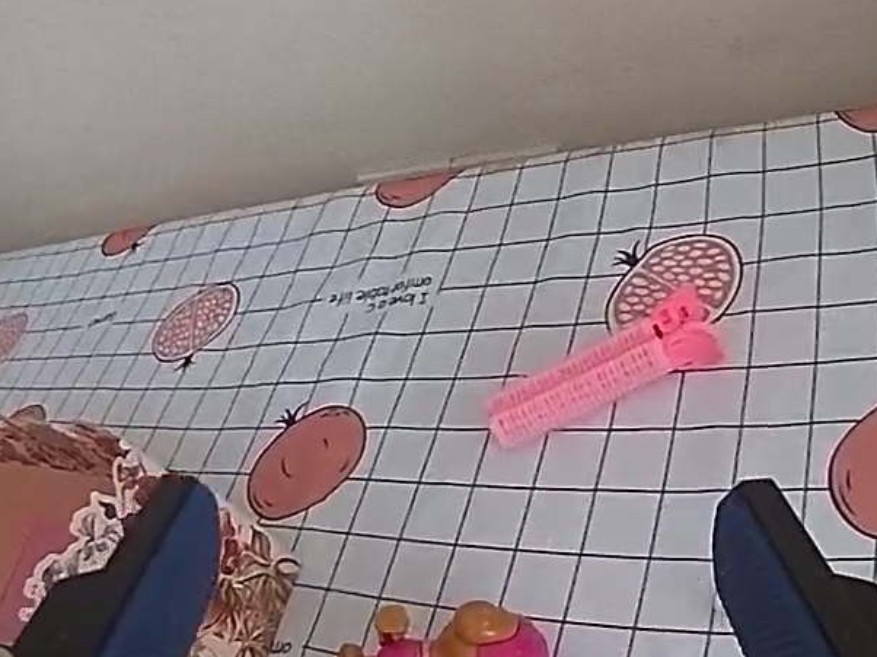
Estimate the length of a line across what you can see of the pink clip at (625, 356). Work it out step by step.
Physical size ~ 10.2 cm
Opposite edges: (487, 413), (709, 322)
Size in the image = sqrt((709 - 487)**2 + (413 - 322)**2) = 240 px
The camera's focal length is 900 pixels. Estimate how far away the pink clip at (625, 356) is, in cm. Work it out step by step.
Distance = focal length * physical size / size in the image = 900 * 10.2 / 240 = 38.2 cm
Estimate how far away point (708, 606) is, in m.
0.30
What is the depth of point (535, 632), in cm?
30.1
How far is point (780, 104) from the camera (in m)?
0.52
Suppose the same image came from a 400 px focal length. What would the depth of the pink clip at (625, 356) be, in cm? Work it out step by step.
Distance = focal length * physical size / size in the image = 400 * 10.2 / 240 = 17.0 cm
